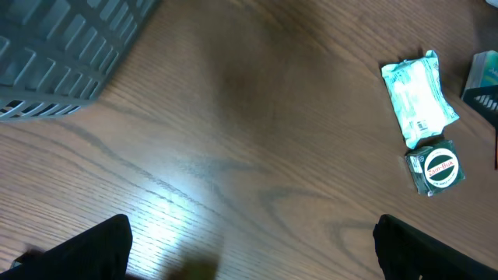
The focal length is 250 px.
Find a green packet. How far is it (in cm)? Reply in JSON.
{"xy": [433, 162], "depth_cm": 35.2}
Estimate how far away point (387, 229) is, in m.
0.086
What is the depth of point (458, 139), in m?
0.385
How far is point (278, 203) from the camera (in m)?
0.344
